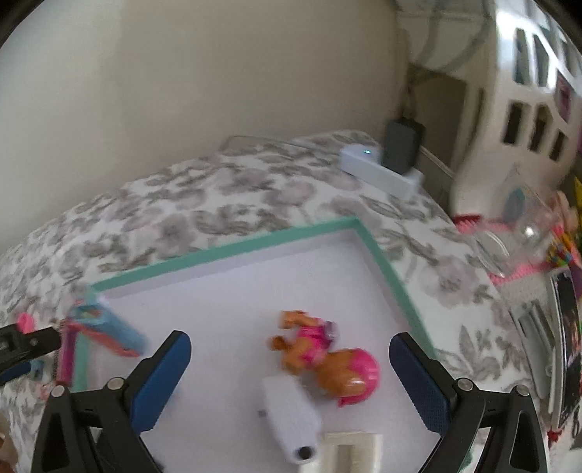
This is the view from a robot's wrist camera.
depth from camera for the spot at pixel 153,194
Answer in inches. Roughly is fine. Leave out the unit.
14
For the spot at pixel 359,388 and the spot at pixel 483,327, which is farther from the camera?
spot at pixel 483,327
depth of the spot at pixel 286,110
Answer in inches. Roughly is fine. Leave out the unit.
17
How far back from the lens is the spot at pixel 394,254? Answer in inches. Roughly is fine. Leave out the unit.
9
